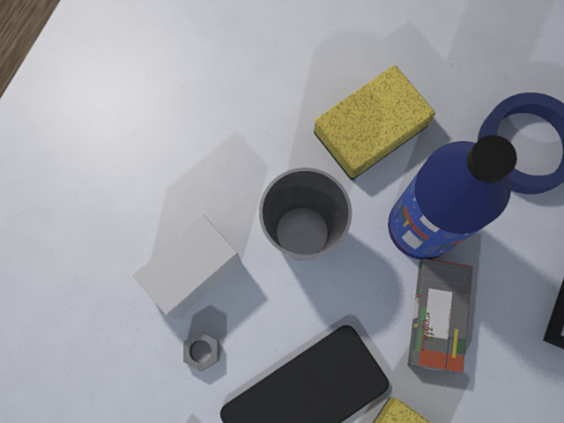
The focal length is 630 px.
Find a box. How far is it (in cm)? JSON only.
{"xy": [441, 316], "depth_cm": 59.3}
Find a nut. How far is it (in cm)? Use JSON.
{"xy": [189, 351], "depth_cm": 59.1}
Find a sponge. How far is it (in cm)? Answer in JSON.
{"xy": [373, 122], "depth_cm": 62.4}
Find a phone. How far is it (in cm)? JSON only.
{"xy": [314, 385], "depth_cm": 59.2}
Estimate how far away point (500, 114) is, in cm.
63.8
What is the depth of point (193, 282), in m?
0.57
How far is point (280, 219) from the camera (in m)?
0.63
